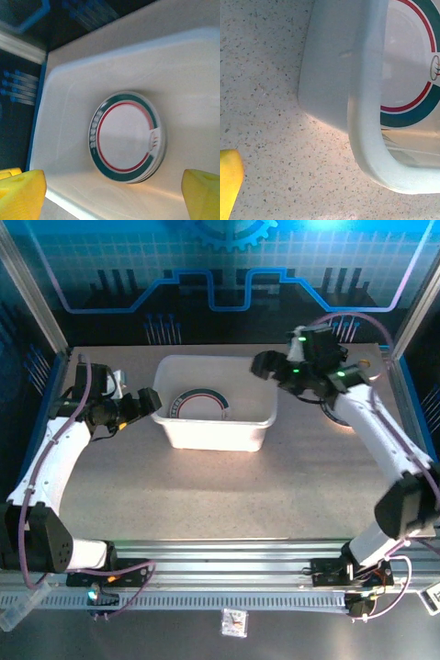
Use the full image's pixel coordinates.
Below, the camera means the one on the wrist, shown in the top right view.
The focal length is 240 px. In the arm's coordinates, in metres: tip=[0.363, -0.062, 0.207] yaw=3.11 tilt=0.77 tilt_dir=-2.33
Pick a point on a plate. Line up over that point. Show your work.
Plate: pixel (414, 53)
Where the gripper would land: (262, 120)
Gap right in the image ≈ 0.179 m
Gap up in the image ≈ 0.085 m
Image right, in the arm's axes = (cos(yaw), sin(yaw)) = (cos(3.11), sin(3.11)) = (-1.000, 0.032)
Image up, in the arm's axes = (-sin(yaw), cos(yaw)) = (-0.032, -1.000)
Move = gap right * image right + gap up * image up = 0.179 * (-1.000, 0.032) + 0.085 * (-0.032, -1.000) = (-0.182, -0.079) m
Goal = tip + move = (0.363, -0.062) + (-0.182, -0.079) = (0.181, -0.141) m
Distance to move = sqrt((-0.182)^2 + (-0.079)^2) = 0.198 m
Lined up to begin with (within 0.02 m)? 0.198 >= 0.02, so no
